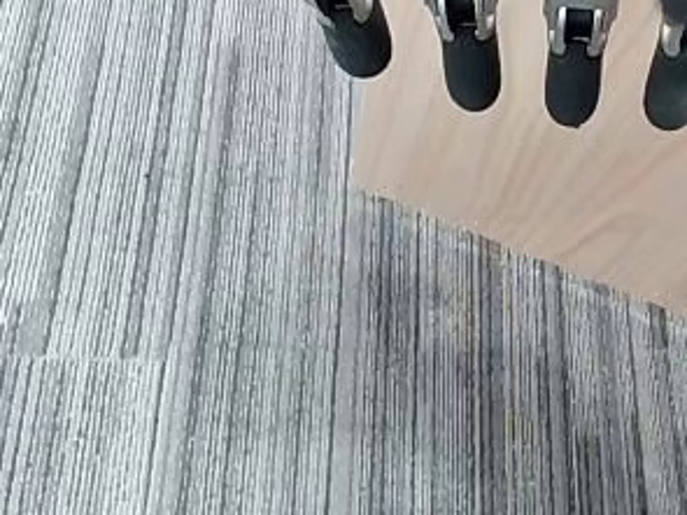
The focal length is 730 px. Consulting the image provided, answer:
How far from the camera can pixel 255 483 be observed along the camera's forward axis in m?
0.538

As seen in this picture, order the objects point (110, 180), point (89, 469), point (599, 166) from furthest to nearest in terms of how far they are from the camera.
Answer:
point (110, 180) > point (89, 469) > point (599, 166)

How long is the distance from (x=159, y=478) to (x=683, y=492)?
1.324 ft

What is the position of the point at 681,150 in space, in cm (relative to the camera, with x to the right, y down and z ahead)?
(19.3, -6.4, 39.2)

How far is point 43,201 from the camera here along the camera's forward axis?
0.602 meters

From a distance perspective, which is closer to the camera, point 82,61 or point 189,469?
point 189,469

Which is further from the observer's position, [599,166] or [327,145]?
[327,145]

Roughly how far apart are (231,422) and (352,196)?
205 millimetres

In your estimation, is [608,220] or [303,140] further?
[303,140]

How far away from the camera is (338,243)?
0.610m

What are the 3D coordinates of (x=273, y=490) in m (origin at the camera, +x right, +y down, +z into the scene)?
(-0.047, 0.166, 0.537)

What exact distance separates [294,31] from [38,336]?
325 millimetres

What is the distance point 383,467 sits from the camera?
1.797 ft

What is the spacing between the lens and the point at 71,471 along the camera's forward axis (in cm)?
53.5

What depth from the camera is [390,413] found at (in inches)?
22.11

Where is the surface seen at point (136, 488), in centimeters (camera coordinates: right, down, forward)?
(-13.5, 15.7, 53.4)

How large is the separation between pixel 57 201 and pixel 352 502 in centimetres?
30.9

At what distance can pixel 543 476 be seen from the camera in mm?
552

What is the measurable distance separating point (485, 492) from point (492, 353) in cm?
11.2

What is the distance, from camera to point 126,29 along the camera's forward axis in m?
0.666

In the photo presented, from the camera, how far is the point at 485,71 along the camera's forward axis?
18.6 cm

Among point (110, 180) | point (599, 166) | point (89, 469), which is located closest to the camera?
point (599, 166)

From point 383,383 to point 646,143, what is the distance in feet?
0.912
